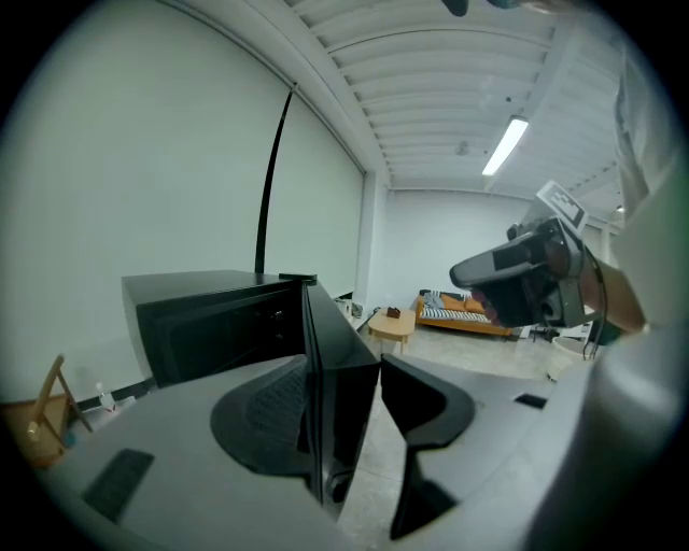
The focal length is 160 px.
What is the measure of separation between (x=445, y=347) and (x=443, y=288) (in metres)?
1.394

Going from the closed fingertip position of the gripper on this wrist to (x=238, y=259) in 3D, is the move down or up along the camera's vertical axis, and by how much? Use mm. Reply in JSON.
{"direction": "up", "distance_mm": 155}

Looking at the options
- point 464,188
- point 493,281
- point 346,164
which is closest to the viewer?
point 493,281

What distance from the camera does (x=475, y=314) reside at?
2.395 meters

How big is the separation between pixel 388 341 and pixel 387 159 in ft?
10.024

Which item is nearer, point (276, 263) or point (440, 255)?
point (276, 263)

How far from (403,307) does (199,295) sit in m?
3.654

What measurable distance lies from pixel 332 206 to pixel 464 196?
2.949 metres

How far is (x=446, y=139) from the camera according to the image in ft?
5.384

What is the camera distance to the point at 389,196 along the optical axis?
3348 mm

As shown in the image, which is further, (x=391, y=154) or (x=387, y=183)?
(x=387, y=183)

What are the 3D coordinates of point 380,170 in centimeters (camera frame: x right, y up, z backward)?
(65.1, 184.2, -249.9)

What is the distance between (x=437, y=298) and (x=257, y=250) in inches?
124.52

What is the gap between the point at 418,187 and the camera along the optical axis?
2.950m

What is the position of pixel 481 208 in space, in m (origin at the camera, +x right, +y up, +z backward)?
(2.841, 1.400, -2.596)

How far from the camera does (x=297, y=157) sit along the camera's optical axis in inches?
45.43

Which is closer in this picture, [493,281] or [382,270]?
[493,281]

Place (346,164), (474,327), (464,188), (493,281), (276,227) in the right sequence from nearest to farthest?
(493,281) → (276,227) → (346,164) → (474,327) → (464,188)

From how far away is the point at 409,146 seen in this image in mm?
2004

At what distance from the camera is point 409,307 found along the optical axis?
11.095 ft

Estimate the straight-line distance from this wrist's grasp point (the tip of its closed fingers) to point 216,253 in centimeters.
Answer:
97.3

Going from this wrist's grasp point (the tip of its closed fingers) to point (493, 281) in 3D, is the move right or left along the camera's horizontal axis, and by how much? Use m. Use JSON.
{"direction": "right", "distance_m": 0.139}

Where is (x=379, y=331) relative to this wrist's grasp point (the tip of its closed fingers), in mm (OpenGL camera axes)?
(370, -527, -1509)

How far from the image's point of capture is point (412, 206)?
10.437 feet

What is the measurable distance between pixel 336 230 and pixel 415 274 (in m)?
2.181

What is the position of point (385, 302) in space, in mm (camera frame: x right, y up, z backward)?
(967, -603, -3575)

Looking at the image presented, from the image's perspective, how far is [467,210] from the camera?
272.7cm
